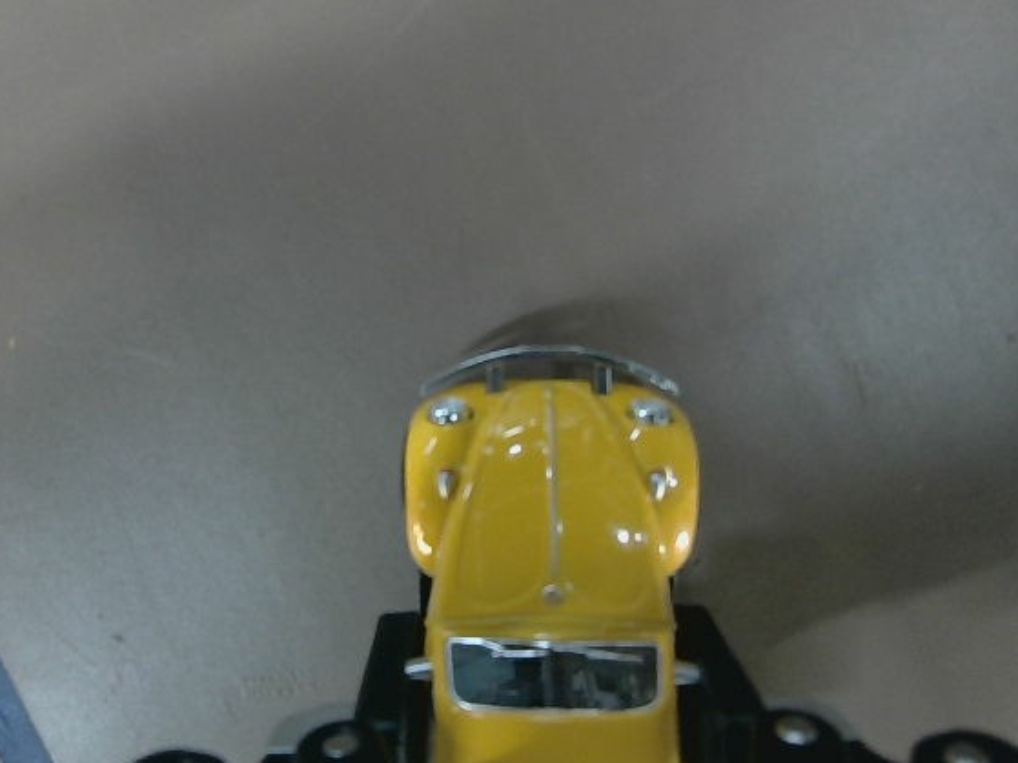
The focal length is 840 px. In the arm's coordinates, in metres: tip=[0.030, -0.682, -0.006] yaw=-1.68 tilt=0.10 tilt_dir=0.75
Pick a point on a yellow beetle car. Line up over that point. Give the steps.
Yellow beetle car: pixel (549, 559)
Spot straight below the gripper: (542, 664)
Error right in the image ~ 0.002 m
Error up in the image ~ 0.031 m
Image right, in the arm's axes = (cos(yaw), sin(yaw)) = (cos(-1.68), sin(-1.68)) = (-0.109, -0.994)
Image up, in the arm's axes = (-sin(yaw), cos(yaw)) = (0.994, -0.109)
Move = error right * image right + error up * image up = 0.002 * (-0.109, -0.994) + 0.031 * (0.994, -0.109) = (0.031, -0.005) m
Goal = tip + move = (0.030, -0.682) + (0.031, -0.005) = (0.061, -0.687) m
Distance to move = sqrt(0.031**2 + (-0.005)**2) = 0.031 m
Lined up already (within 0.02 m)? 0.031 >= 0.02, so no
